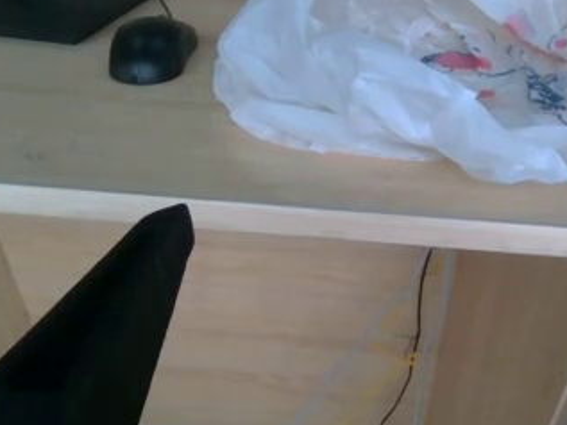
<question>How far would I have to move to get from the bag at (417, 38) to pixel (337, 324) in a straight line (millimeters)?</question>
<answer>Best guess: 581mm.</answer>
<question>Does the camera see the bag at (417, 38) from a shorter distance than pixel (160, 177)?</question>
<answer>nope</answer>
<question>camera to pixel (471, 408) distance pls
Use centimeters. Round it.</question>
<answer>Somewhere near 67cm.</answer>
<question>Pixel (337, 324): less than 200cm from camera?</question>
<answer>yep</answer>
